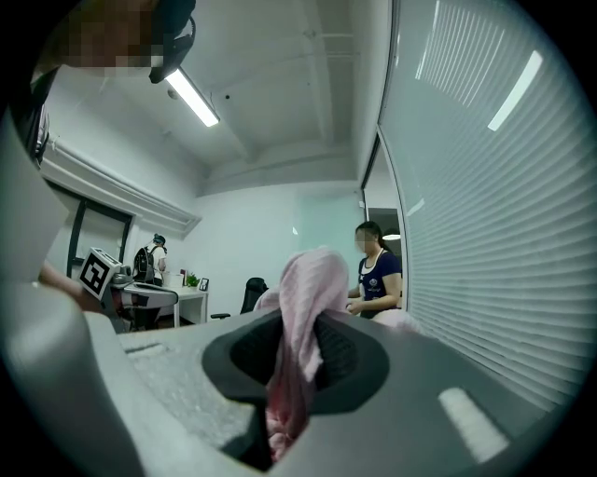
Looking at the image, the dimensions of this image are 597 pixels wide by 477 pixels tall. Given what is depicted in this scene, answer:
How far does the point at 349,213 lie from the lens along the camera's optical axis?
173.7cm

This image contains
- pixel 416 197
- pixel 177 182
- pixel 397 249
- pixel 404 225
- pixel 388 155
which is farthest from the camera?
pixel 177 182

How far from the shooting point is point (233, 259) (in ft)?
6.66

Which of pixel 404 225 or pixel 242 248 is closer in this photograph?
pixel 404 225

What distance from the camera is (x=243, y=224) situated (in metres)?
2.12

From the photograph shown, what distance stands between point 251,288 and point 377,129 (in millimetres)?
2128

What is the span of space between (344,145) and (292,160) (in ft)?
3.16

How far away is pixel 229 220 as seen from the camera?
87.13 inches

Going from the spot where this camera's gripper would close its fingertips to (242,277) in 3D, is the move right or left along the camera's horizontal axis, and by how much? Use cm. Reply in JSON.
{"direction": "left", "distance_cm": 81.7}

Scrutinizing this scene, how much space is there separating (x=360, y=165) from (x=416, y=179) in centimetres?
135.2

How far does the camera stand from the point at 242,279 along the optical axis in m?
1.92

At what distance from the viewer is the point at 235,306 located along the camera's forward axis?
6.088ft

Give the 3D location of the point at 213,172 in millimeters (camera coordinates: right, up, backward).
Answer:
(-1973, 1509, -2790)

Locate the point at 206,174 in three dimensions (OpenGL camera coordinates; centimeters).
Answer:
(-218.6, 150.8, -283.3)

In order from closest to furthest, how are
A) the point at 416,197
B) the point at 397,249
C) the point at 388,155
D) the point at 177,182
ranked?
the point at 416,197 → the point at 388,155 → the point at 397,249 → the point at 177,182

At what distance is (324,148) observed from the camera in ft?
7.30

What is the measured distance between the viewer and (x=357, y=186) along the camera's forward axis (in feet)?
5.88

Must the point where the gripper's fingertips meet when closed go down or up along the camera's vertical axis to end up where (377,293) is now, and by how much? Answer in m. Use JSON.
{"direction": "down", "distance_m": 0.340}

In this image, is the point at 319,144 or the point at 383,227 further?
the point at 319,144

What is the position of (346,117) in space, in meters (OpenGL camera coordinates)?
(0.780, 1.973, -1.828)

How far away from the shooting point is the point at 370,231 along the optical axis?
101.3cm

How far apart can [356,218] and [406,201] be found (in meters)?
1.05

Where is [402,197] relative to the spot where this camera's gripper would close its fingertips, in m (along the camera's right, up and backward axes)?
(0.603, 0.285, -0.583)

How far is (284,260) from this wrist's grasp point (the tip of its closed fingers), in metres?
1.75

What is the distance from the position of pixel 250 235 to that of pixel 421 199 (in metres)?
2.00

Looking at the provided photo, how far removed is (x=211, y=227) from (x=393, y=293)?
2.71m

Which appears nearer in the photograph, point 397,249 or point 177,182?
point 397,249
